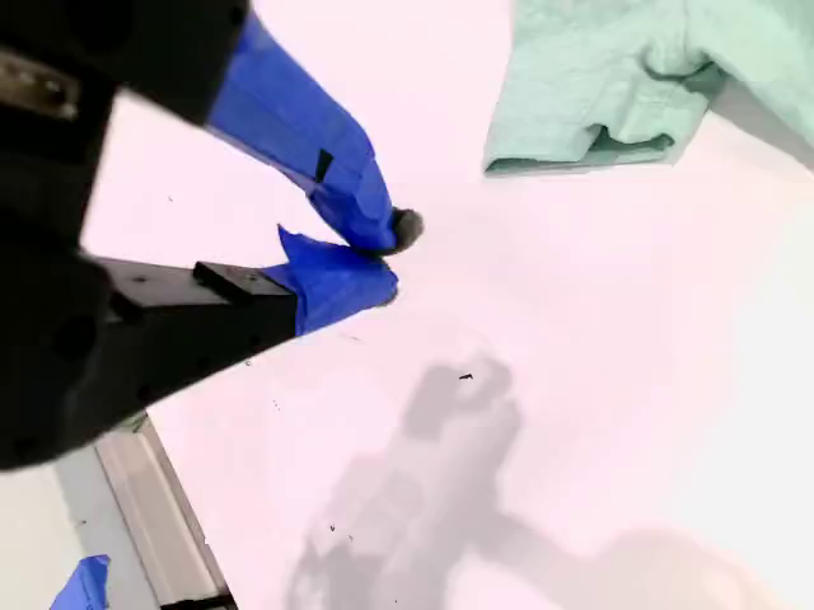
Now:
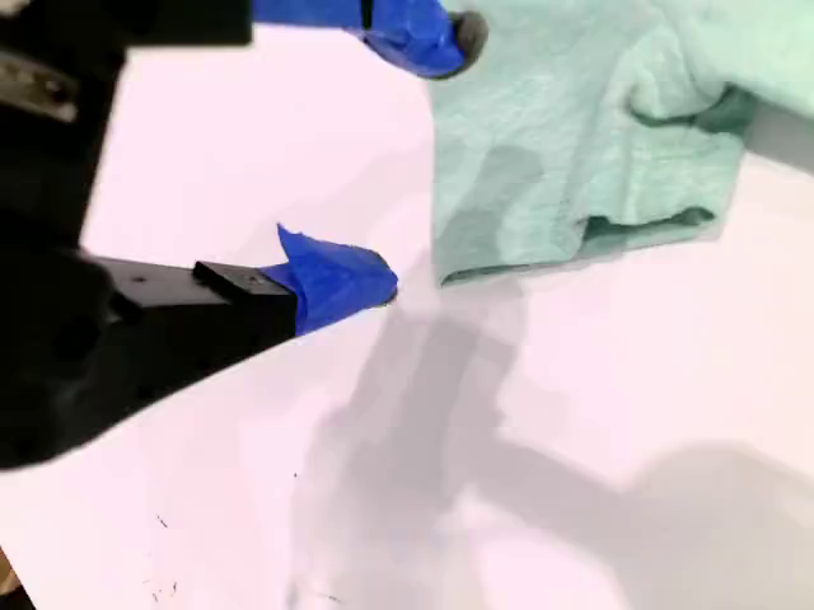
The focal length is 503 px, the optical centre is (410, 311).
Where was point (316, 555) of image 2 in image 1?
[348, 335]
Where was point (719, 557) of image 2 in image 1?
[626, 359]
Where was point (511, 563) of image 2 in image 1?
[490, 353]
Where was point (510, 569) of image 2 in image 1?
[488, 357]
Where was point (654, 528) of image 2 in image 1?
[592, 339]
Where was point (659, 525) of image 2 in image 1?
[596, 337]
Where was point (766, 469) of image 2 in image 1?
[673, 310]
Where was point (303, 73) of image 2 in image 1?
out of view
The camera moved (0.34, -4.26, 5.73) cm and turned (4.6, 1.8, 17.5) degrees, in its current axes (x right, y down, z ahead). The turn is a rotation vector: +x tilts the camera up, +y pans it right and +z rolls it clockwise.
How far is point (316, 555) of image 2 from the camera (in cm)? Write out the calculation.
Match in image 1: (348, 335)
Lens distortion: small
Corrected for the turn = (348, 335) rotated by (-4.6, -1.8, -17.5) degrees = (348, 396)
Shift in y = 396 - 555 = -159 px
Pixels from centre = 396 - 311 = 85 px
Depth = (focal length * move down - pixels from centre * move ahead) / shift = (503 * (-4.26) - 85 * 5.73) / (-159) = (-2142.78 - 487.05) / (-159) = -2629.83 / (-159) = 16.5 cm
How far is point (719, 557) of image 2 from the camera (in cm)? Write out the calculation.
Match in image 1: (626, 359)
Lens distortion: small
Corrected for the turn = (626, 359) rotated by (-4.6, -1.8, -17.5) degrees = (619, 334)
Shift in y = 334 - 557 = -223 px
Pixels from centre = 334 - 311 = 23 px
Depth = (focal length * move down - pixels from centre * move ahead) / shift = (503 * (-4.26) - 23 * 5.73) / (-223) = (-2142.78 - 131.79) / (-223) = -2274.57 / (-223) = 10.2 cm
